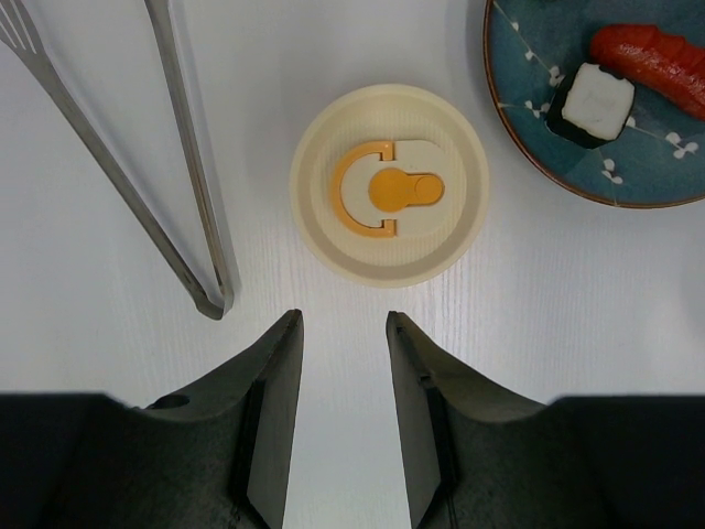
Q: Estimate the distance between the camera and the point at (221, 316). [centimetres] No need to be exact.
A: 33
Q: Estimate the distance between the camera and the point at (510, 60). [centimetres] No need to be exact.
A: 27
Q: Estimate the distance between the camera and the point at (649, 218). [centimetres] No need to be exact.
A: 30
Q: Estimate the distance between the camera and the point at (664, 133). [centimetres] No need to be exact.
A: 28
